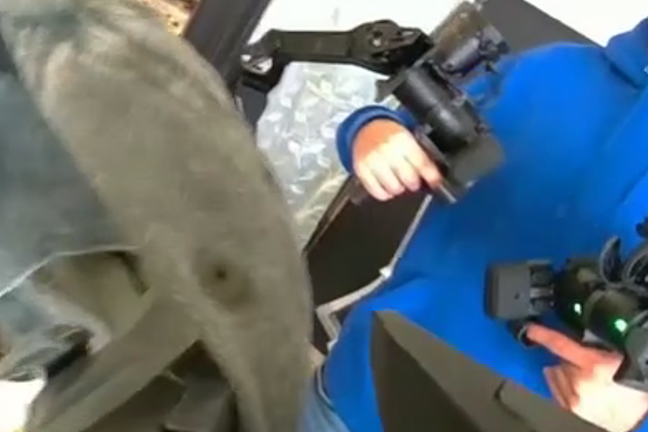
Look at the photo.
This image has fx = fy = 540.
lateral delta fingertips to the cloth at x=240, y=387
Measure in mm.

Lining my fingers up with the cloth at x=240, y=387 takes a sideways move of 15 millimeters left.

